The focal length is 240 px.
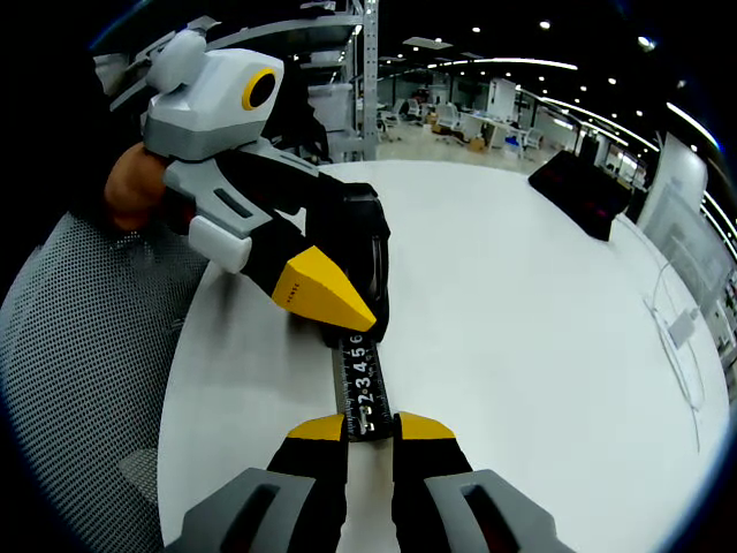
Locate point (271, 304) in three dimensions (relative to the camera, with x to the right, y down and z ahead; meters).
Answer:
(-0.081, 0.009, 0.185)

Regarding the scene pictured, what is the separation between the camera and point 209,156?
0.324 ft

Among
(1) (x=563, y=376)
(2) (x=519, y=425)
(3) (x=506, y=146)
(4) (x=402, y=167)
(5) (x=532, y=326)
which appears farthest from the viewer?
(3) (x=506, y=146)

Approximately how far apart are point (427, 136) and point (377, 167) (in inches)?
151.09

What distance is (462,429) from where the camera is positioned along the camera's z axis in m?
0.12

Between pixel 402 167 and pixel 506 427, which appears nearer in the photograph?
pixel 506 427

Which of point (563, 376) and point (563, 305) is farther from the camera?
point (563, 305)

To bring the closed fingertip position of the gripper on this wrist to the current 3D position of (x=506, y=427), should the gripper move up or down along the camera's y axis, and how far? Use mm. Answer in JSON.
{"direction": "down", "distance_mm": 23}

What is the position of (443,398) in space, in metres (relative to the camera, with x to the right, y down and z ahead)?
(0.045, 0.065, 0.136)

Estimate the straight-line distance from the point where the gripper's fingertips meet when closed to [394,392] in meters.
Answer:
0.02

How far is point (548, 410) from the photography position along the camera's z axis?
123 millimetres

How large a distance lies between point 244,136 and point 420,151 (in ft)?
10.69

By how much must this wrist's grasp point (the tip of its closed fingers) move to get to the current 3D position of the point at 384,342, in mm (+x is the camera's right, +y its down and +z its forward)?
(5, -28, 37)

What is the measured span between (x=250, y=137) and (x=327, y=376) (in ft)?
0.55

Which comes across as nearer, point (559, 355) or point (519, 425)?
point (519, 425)

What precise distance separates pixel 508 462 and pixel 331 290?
5.67 inches

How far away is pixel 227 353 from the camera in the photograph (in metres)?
0.15

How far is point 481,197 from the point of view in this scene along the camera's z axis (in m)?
0.33

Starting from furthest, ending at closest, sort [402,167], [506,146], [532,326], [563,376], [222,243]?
[506,146] > [402,167] > [532,326] > [563,376] > [222,243]

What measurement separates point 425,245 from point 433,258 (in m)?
0.02

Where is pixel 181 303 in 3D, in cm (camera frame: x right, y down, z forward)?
(-19.5, 1.1, 19.6)

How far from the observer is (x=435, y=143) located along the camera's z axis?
10.266 ft

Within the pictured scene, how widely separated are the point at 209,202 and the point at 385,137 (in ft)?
12.79

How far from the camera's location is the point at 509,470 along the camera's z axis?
9.9 cm

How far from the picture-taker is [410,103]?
3565 mm

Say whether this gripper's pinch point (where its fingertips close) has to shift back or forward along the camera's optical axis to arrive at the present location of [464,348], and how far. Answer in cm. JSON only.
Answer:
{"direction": "forward", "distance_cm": 3.4}

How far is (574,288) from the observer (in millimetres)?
205
